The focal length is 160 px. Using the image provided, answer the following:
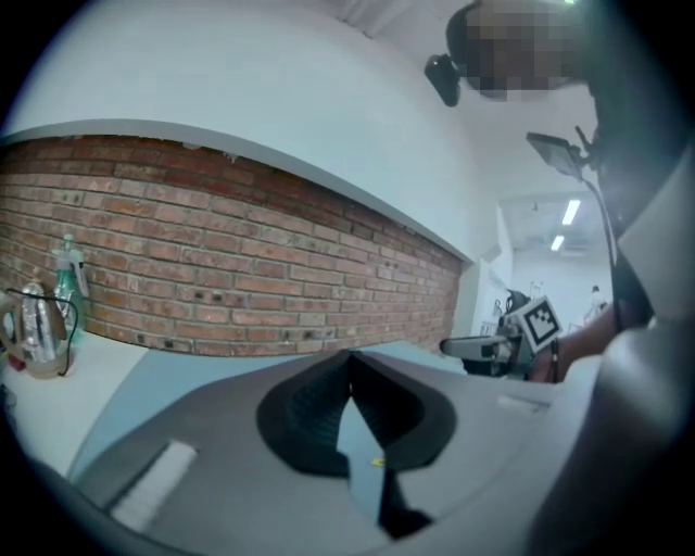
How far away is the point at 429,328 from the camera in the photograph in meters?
1.157

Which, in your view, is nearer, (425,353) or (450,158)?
(425,353)

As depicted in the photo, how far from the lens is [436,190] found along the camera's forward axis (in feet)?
2.720

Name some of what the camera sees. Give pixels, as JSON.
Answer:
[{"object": "knife", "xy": [377, 462]}]

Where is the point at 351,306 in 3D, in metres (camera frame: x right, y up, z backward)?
(0.013, -0.147, -0.720)

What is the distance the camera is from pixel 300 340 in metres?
0.594

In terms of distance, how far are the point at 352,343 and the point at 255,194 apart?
28.50 inches

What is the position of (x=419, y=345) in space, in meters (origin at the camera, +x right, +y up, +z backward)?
(0.522, -0.530, -1.095)

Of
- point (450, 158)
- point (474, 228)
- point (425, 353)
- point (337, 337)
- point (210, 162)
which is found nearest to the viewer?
point (210, 162)

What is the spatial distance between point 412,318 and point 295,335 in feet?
2.431

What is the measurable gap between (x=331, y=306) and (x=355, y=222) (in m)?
0.376

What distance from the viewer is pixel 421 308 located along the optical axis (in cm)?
106.1

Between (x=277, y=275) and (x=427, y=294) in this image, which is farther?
(x=427, y=294)

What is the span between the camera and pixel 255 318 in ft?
1.644

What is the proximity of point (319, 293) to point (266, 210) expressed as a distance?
0.357m

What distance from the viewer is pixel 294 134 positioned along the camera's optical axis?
389 mm

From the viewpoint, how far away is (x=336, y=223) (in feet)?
2.124

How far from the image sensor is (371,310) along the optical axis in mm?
793
